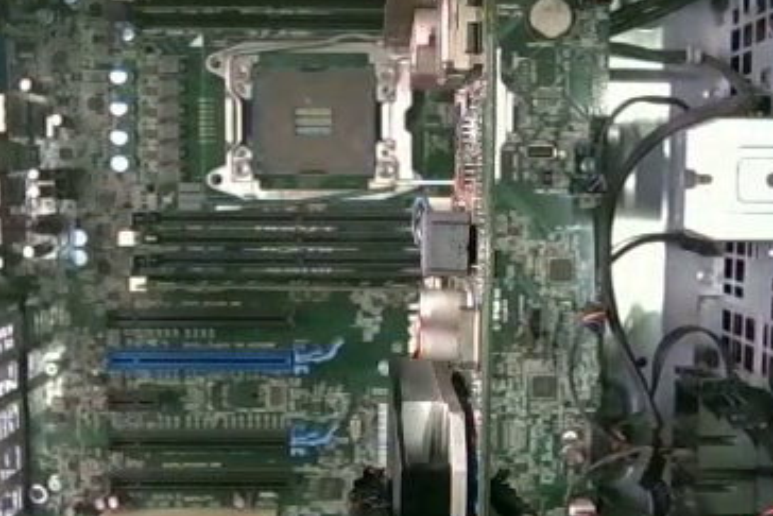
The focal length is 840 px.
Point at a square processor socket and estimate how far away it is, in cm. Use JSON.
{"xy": [315, 113], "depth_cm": 40.4}
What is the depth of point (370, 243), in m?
0.409
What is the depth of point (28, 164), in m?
0.404
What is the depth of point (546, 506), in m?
0.425
